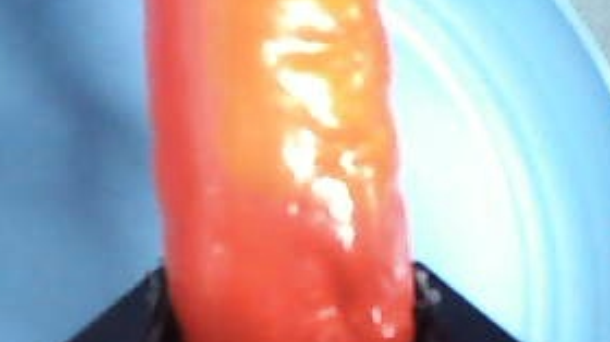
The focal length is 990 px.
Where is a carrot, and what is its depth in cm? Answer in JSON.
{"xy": [277, 118], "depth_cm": 11.0}
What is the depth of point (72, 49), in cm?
23.7
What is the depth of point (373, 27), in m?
0.118
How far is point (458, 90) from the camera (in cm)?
24.7
